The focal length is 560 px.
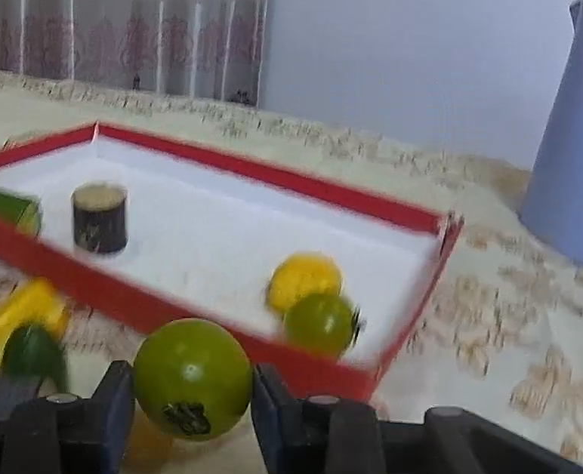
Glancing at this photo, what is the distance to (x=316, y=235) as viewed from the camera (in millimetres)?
402

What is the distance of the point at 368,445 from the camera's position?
0.082 m

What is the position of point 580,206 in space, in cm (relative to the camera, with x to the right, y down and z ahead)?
(25.3, -2.6, 44.3)

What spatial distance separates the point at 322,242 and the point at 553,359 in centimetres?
17.5

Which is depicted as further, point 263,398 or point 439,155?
point 439,155

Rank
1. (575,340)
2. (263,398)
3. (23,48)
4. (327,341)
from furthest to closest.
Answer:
(23,48)
(575,340)
(327,341)
(263,398)

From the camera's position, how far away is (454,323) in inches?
12.98

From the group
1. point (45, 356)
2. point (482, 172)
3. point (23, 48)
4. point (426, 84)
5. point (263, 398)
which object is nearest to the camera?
point (263, 398)

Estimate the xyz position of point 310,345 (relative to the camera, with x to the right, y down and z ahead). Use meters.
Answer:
(0.009, 0.050, 0.259)

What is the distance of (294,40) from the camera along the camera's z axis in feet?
4.515

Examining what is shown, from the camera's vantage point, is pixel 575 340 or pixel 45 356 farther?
pixel 575 340

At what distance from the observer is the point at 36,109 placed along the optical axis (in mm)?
613

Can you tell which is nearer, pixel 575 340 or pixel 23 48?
pixel 575 340

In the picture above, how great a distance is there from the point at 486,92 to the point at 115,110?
2.639 ft

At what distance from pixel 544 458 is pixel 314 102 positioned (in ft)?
4.481

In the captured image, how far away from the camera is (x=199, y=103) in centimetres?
70.4

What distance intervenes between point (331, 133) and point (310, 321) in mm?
451

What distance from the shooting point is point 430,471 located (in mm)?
83

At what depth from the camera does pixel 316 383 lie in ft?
0.765

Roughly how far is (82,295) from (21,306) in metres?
0.045

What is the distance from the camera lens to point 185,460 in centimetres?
20.8

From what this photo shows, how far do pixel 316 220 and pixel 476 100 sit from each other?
33.94 inches

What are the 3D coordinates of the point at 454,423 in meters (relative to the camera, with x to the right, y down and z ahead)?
(0.028, 0.031, 0.088)
